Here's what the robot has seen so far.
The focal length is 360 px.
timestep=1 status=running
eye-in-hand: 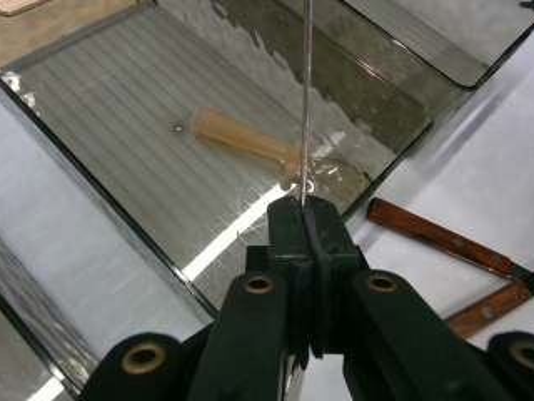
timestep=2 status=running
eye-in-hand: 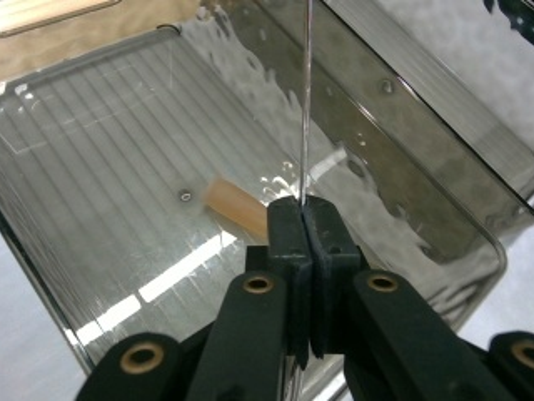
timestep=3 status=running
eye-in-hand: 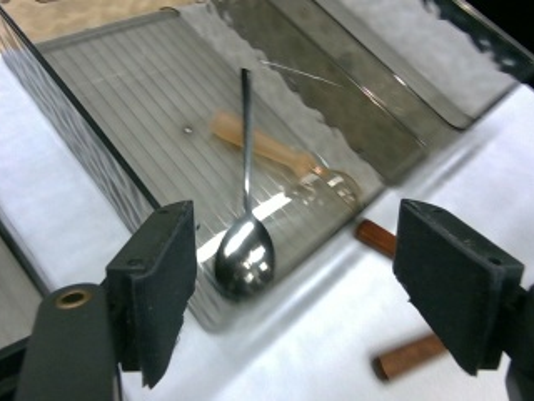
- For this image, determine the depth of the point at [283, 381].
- 8.0 inches
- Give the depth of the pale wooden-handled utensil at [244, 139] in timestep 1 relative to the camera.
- 9.9 inches
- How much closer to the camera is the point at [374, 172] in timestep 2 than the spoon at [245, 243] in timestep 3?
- 1.5 inches
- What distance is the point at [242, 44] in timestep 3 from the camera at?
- 11.6 inches
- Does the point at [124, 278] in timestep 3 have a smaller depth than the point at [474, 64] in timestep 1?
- Yes
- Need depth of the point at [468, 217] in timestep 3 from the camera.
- 11.9 inches
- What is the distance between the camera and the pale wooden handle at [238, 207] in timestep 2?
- 8.2 inches
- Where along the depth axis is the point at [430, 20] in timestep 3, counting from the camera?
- 14.0 inches
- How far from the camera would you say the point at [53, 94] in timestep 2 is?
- 9.0 inches
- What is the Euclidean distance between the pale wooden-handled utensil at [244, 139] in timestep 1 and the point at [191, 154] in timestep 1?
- 1.5 inches
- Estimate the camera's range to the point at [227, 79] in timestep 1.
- 11.2 inches
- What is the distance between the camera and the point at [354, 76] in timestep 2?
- 8.2 inches
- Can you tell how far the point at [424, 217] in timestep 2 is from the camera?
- 6.9 inches
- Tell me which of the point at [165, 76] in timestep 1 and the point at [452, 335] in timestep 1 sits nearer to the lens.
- The point at [452, 335] in timestep 1
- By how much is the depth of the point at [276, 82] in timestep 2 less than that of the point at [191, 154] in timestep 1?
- 1.3 inches
